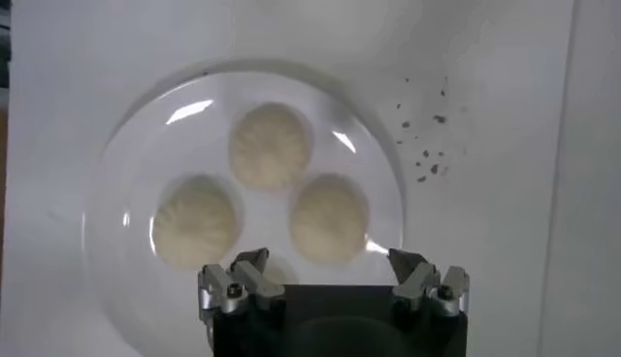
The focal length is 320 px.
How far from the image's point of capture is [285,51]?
0.330 m

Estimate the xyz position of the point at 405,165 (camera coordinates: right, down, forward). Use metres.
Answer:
(0.099, -0.016, 0.347)

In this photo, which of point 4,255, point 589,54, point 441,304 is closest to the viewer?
point 441,304

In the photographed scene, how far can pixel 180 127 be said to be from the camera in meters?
0.316

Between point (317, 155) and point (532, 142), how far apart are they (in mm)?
245

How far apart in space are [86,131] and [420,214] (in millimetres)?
359

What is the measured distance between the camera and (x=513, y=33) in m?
0.349

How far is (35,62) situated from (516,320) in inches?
23.07

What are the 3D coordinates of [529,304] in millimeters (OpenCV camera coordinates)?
(252, 146, 369)

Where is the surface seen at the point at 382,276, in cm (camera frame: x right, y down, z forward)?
(7.5, 10.7, 34.8)

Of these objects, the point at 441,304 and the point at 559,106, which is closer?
the point at 441,304

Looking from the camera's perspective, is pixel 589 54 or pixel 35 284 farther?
pixel 589 54

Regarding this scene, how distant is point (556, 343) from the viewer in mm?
367

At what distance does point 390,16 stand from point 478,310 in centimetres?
34.4

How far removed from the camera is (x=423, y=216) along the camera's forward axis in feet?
1.153

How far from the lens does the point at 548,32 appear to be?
1.157 ft

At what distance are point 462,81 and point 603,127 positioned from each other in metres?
0.170

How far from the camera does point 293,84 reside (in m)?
0.317

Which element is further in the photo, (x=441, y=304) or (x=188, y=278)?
(x=188, y=278)

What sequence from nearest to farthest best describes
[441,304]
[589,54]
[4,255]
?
[441,304] → [4,255] → [589,54]

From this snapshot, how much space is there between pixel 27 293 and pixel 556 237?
57.4 centimetres

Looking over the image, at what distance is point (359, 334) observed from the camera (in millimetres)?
130

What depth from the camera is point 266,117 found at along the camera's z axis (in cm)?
32.5
